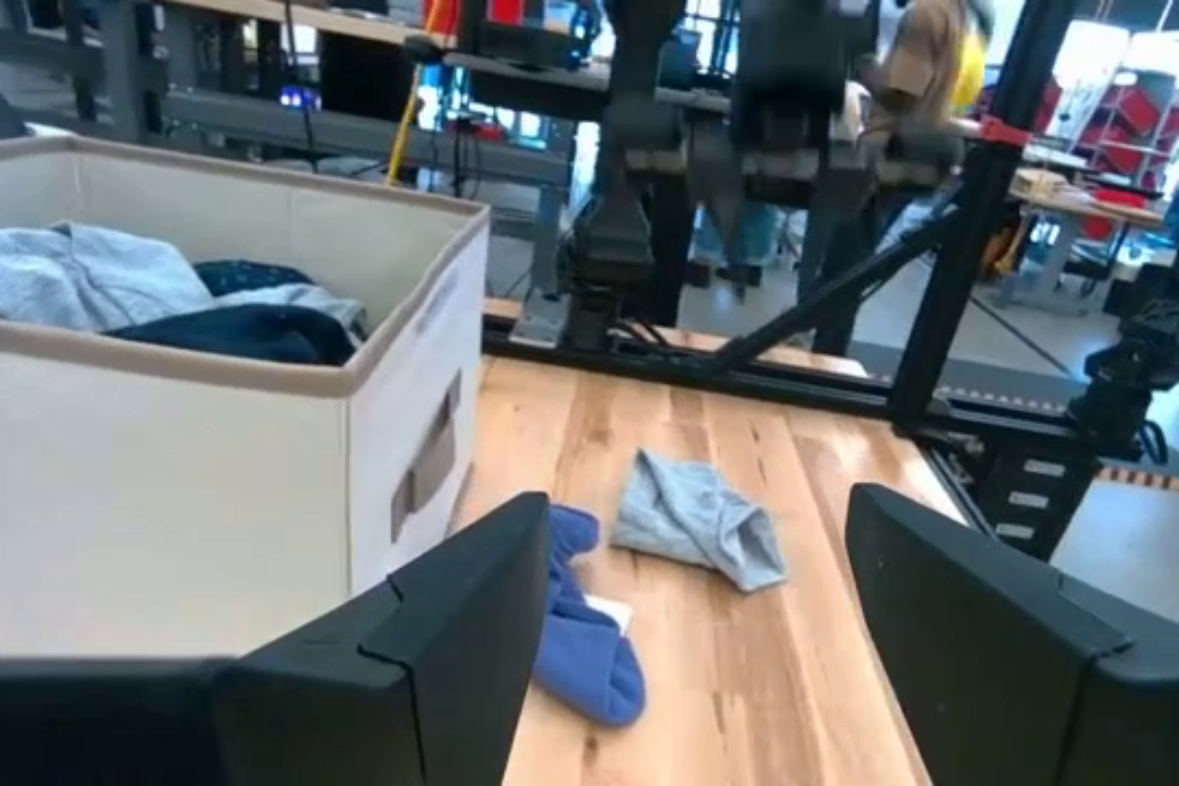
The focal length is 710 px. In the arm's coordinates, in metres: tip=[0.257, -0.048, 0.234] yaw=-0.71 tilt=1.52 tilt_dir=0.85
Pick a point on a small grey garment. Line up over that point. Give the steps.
Small grey garment: at (699, 525)
Going straight down, the gripper lands: below the picture
Gap right in the picture ~ 0.071 m
Gap up in the picture ~ 0.346 m
Picture right, in the arm's axes = (cos(yaw), sin(yaw)) = (cos(-0.71), sin(-0.71)) = (0.758, -0.652)
Picture up, in the arm's axes = (-sin(yaw), cos(yaw)) = (0.652, 0.758)
Move = gap right * picture right + gap up * picture up = 0.071 * (0.758, -0.652) + 0.346 * (0.652, 0.758) = (0.279, 0.216) m
Goal = tip + move = (0.257, -0.048) + (0.279, 0.216) = (0.536, 0.168) m
Length of the move = sqrt(0.279**2 + 0.216**2) = 0.353 m
Lined up to begin with (within 0.02 m)? 0.353 >= 0.02, so no
